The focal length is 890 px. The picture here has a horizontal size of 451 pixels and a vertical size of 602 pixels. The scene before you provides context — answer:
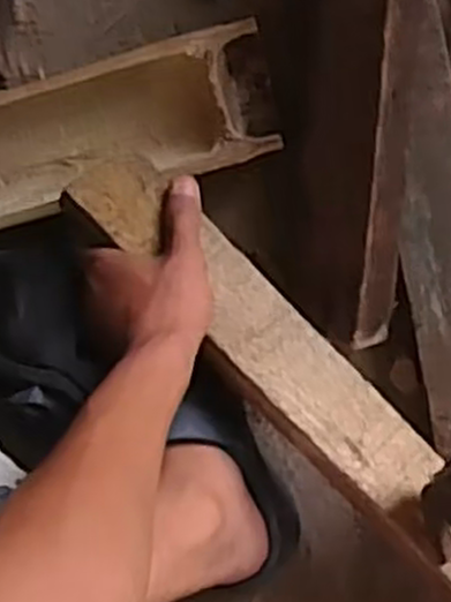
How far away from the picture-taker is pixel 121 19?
2.318 ft

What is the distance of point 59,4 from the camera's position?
71.1 centimetres

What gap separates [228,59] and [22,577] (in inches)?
17.01

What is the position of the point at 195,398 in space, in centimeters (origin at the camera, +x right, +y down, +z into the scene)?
(-1.9, 6.5, 59.8)

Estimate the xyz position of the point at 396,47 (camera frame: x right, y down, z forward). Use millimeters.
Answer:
(109, -161, 568)

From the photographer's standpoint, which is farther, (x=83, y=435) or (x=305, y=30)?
(x=305, y=30)

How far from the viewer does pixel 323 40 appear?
1.991 feet

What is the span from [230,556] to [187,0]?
407 millimetres

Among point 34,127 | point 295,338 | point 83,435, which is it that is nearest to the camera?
point 83,435

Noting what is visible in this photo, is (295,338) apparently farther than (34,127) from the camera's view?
No

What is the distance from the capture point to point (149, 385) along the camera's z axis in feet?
1.579

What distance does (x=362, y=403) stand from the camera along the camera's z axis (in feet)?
1.899

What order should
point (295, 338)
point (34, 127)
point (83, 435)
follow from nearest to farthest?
1. point (83, 435)
2. point (295, 338)
3. point (34, 127)

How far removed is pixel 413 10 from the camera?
57.3 cm

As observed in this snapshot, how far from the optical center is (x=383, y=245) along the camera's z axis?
0.596m

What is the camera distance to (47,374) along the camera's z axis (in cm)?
55.1

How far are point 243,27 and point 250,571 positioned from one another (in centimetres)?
37.6

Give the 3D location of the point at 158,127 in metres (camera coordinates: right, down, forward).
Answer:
(-0.049, -0.129, 0.682)

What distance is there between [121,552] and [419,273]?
31.9 cm

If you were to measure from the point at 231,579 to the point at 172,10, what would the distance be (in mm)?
419

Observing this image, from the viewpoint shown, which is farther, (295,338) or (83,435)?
(295,338)

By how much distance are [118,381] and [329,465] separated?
0.170 m

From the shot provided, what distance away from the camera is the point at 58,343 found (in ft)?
1.876
